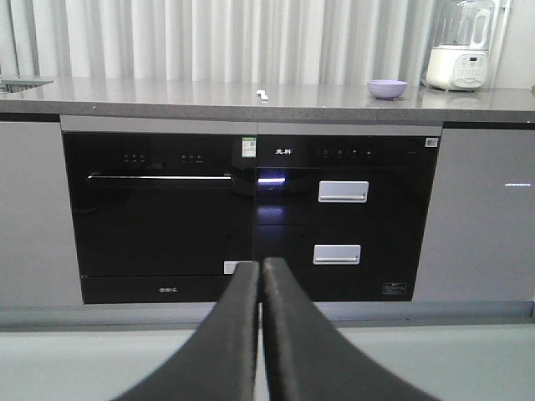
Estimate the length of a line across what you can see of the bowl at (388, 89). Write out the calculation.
Actual size ≈ 11.6 cm
Edge pixels: (367, 88), (403, 91)
Size in the image = √((403 - 367)² + (91 - 88)²) = 36 px
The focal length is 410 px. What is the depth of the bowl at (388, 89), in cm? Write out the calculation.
Distance from the camera = focal length · actual size / size in the image = 410 · 11.6 / 36 = 132.1 cm
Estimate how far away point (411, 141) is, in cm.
131.7
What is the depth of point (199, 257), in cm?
141.2
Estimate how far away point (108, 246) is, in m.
1.372
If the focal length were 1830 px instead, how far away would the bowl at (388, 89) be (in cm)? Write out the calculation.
Distance from the camera = focal length · actual size / size in the image = 1830 · 11.6 / 36 = 589.7 cm
